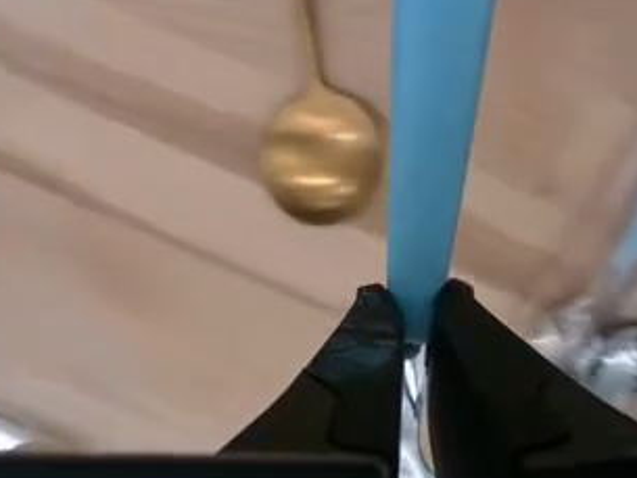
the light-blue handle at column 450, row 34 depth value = 0.08 meters
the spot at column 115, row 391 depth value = 0.36 meters
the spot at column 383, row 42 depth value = 0.25 meters
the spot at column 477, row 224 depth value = 0.28 meters
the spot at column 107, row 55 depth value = 0.27 meters
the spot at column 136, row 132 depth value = 0.29 meters
